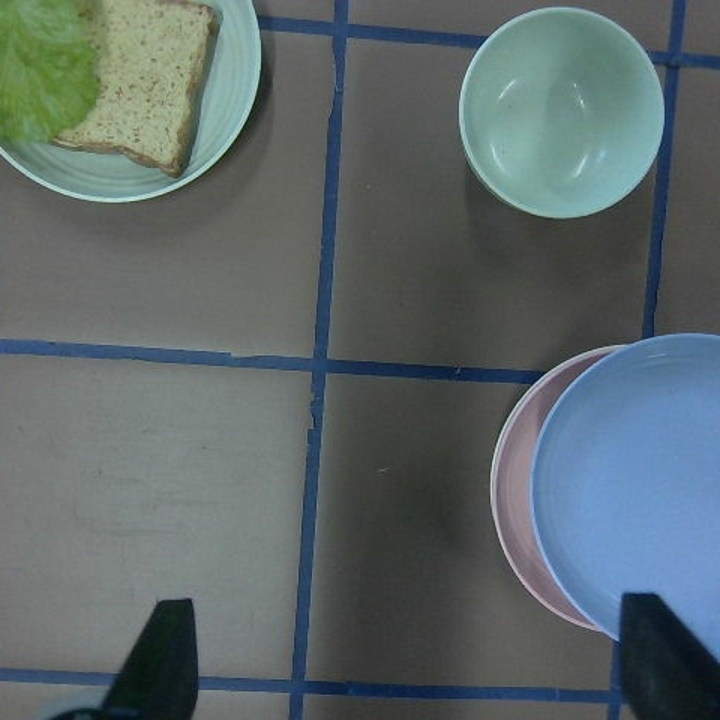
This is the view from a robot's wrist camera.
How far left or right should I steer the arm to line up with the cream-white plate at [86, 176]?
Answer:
0.198 m to the left
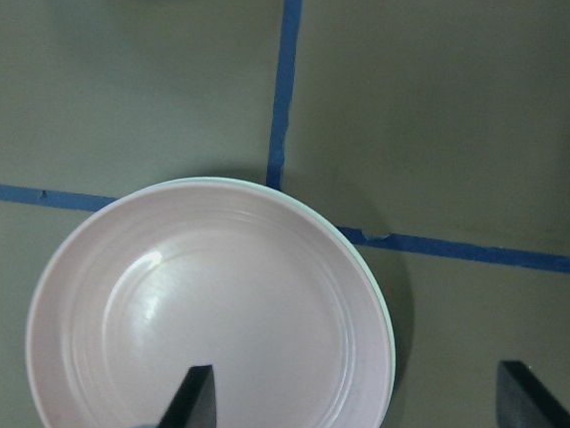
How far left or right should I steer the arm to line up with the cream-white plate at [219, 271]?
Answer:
0.075 m to the left
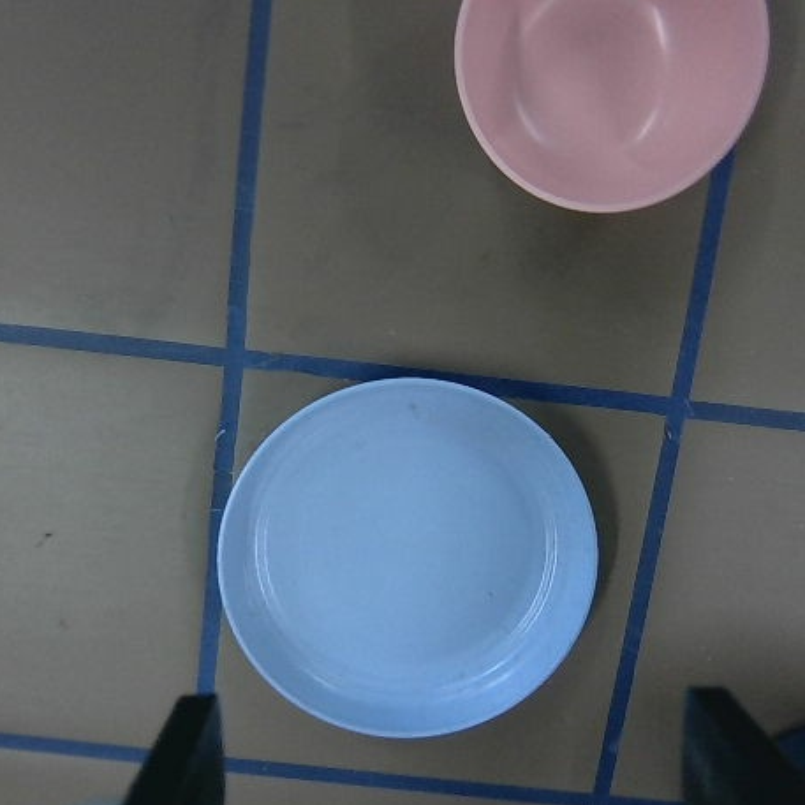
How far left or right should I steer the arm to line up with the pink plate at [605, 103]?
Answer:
0.094 m to the right
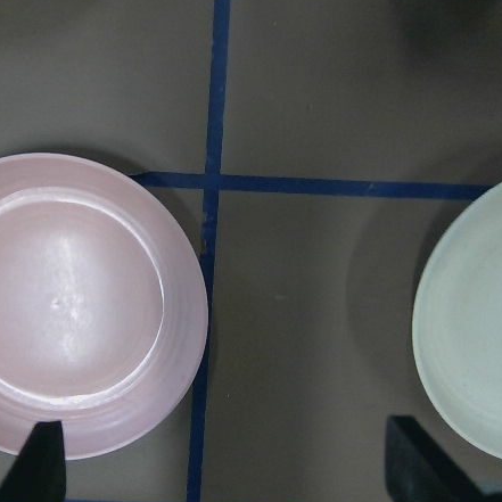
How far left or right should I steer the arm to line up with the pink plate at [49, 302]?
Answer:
0.103 m to the left
